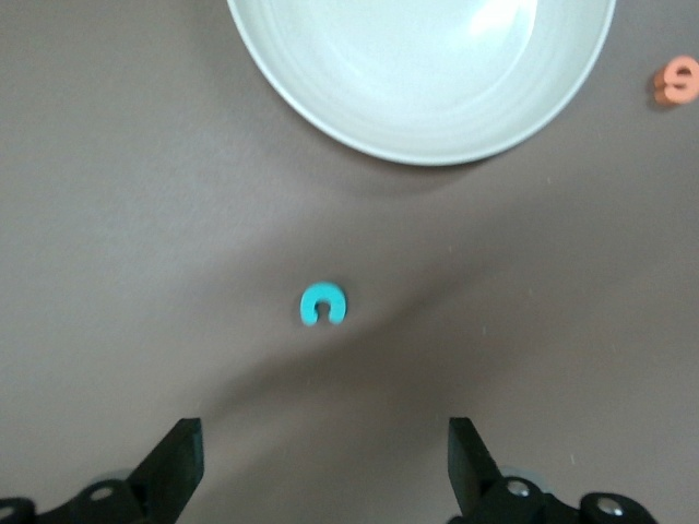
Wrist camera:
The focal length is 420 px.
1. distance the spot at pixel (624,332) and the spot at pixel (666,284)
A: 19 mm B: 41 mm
B
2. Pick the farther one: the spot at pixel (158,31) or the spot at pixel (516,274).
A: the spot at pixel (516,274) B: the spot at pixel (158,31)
A
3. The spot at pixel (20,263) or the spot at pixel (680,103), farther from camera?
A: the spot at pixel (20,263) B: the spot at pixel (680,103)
B
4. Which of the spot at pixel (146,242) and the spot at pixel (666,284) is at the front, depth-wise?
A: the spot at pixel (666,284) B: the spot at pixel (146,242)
B
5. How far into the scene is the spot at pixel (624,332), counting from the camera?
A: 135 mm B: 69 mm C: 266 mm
C
